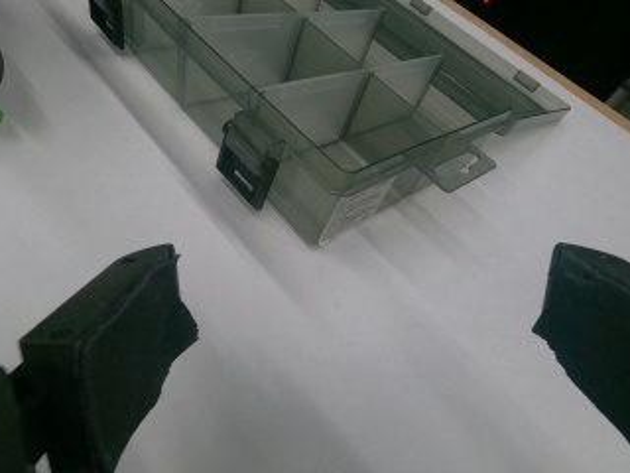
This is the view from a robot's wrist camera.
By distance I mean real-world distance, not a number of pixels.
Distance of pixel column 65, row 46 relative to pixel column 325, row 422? approx 8.2 inches
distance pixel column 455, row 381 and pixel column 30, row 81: Estimated: 8.3 inches.
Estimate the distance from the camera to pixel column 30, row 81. The depth is 7.2 inches.
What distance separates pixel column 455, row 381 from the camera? Estimated at 5.9 inches.
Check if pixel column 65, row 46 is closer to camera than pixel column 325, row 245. no
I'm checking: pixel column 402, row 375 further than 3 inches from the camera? yes
